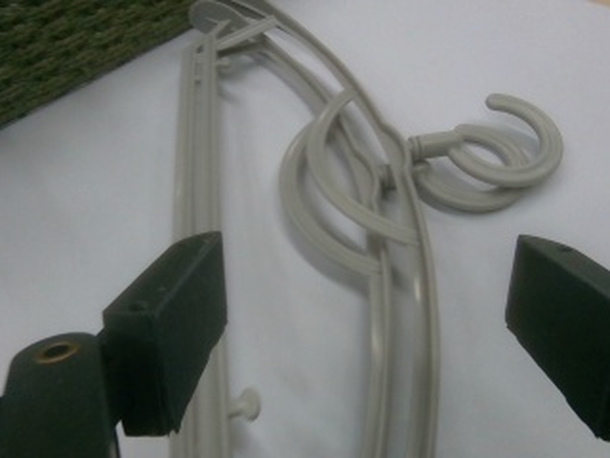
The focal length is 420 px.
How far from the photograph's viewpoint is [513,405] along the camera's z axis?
15.3cm

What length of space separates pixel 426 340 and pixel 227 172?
150 millimetres

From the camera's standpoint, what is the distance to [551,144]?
0.22 metres

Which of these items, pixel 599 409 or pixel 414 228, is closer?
pixel 599 409

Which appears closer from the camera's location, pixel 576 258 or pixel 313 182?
pixel 576 258

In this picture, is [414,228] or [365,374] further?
[414,228]

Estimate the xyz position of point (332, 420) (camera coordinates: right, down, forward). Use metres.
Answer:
(0.011, 0.075, 0.161)

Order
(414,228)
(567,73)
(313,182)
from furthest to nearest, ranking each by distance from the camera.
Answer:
(567,73) > (313,182) > (414,228)

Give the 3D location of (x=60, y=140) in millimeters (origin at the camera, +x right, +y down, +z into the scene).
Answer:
(-168, -61, 294)

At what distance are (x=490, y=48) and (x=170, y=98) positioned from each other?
23.6cm

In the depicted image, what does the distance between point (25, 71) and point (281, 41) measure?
18.5cm

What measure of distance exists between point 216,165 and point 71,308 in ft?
0.36

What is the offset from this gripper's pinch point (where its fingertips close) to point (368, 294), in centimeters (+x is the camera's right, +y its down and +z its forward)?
(1.4, 2.4, 7.9)

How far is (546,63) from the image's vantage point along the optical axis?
275mm

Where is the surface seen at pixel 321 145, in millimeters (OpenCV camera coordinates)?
(9, -46, 227)

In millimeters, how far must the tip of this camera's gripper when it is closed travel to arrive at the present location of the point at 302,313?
87

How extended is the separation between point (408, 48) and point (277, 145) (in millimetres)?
134

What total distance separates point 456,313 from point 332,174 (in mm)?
103

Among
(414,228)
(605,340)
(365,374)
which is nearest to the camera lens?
(605,340)

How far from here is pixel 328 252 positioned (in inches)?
8.05

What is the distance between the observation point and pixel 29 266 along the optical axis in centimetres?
23.1

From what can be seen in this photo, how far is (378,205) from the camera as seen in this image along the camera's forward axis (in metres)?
0.21

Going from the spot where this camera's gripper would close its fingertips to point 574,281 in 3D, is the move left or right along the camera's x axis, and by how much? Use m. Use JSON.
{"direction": "right", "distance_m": 0.035}

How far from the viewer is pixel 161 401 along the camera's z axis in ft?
0.23

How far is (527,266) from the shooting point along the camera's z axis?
8.9cm

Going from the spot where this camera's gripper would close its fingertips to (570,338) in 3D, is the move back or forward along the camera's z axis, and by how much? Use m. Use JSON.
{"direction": "back", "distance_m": 0.036}

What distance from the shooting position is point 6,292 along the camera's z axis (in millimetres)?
223
